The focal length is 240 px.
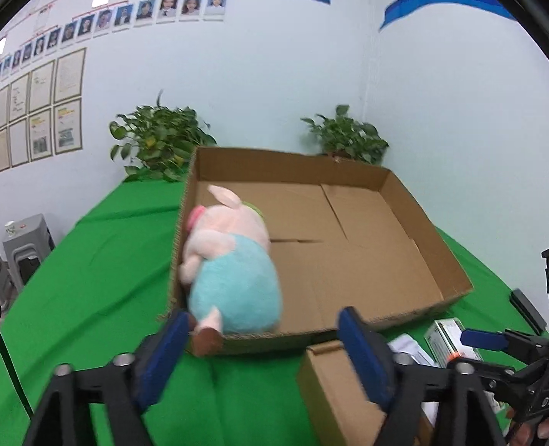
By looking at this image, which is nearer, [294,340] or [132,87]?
[294,340]

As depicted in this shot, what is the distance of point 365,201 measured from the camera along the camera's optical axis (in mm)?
524

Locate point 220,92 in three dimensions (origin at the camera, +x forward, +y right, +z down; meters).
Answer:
(1.068, -0.268, -0.684)

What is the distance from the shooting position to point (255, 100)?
1.12 m

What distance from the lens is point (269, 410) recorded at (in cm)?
18.1

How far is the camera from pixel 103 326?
9.12 inches

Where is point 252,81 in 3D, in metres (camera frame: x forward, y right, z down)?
(1.071, -0.106, -0.748)

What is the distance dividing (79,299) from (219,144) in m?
1.09

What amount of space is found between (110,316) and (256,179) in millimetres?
378

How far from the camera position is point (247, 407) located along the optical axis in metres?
0.18

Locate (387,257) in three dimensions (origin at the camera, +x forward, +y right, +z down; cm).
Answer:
(40.2, 21.3, 6.1)

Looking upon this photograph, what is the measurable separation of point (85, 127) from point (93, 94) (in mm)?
199

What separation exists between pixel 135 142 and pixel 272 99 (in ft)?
2.38

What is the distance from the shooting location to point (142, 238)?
434 millimetres

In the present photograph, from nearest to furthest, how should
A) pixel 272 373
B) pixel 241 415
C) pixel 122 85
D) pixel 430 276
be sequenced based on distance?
pixel 241 415 < pixel 272 373 < pixel 430 276 < pixel 122 85

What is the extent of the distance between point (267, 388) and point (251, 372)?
0.087ft

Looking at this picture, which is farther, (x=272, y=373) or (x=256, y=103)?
(x=256, y=103)

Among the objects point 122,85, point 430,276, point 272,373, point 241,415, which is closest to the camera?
point 241,415

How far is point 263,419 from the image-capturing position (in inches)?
6.74

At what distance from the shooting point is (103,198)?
1139 millimetres

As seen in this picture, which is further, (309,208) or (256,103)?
(256,103)

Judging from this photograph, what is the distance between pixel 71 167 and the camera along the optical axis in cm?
99.6

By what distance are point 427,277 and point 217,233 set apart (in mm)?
401
